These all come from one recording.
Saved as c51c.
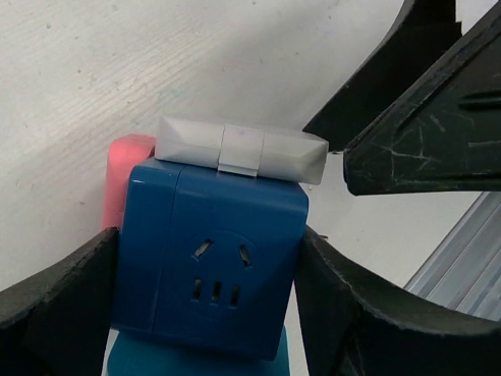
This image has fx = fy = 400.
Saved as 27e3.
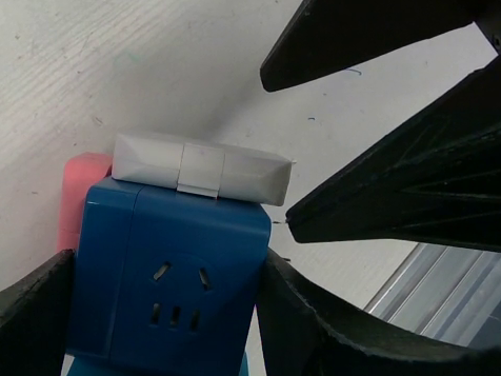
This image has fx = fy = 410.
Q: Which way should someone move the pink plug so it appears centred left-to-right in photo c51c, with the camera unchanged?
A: right
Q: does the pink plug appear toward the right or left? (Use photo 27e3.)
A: left
